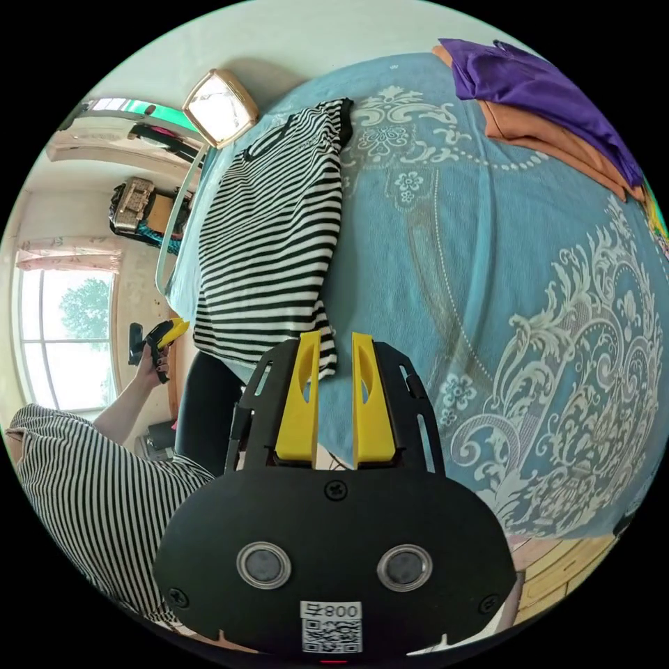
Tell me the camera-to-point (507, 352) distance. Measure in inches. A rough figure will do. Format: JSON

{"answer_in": 5}

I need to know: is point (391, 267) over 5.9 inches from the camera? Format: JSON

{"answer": true}

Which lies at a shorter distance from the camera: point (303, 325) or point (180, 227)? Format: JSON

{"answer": "point (303, 325)"}

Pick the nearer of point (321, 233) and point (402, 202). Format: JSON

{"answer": "point (402, 202)"}

